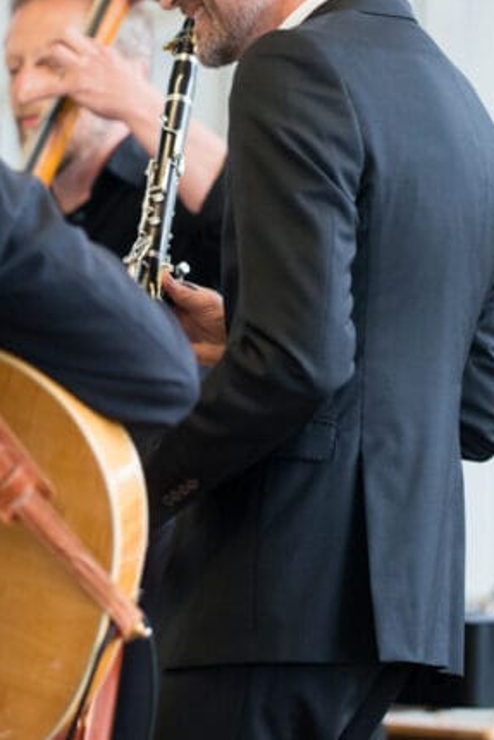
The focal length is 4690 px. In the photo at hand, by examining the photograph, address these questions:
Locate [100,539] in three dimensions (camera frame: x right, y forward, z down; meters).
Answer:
(-0.12, 4.01, 0.14)

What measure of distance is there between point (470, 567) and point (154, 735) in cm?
484

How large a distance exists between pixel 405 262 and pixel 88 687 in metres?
0.80

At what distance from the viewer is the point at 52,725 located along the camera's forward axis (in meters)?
4.01

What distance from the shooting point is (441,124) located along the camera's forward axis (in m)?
4.82

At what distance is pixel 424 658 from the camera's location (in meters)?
4.65

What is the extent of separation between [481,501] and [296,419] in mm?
5039

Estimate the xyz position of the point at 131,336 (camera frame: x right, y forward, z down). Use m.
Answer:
(-0.10, 4.05, -0.03)

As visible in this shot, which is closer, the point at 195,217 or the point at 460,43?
the point at 195,217

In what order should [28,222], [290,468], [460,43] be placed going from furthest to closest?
[460,43] > [290,468] > [28,222]

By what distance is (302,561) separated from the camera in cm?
460

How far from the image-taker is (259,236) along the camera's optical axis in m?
4.56

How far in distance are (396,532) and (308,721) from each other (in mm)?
207

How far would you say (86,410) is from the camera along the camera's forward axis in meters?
4.09

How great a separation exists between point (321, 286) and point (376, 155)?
0.71 ft

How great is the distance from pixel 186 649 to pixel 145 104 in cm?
199

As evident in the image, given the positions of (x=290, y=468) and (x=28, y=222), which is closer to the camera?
(x=28, y=222)

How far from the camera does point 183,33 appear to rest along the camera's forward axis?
18.1 ft

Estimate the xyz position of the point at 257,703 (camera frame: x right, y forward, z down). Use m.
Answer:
(0.01, 4.60, 0.33)

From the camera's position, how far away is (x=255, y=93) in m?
4.65

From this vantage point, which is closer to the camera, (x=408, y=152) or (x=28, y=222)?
(x=28, y=222)

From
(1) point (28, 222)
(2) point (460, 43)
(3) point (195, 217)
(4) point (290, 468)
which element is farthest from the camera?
(2) point (460, 43)

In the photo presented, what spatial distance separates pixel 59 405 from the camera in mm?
4063
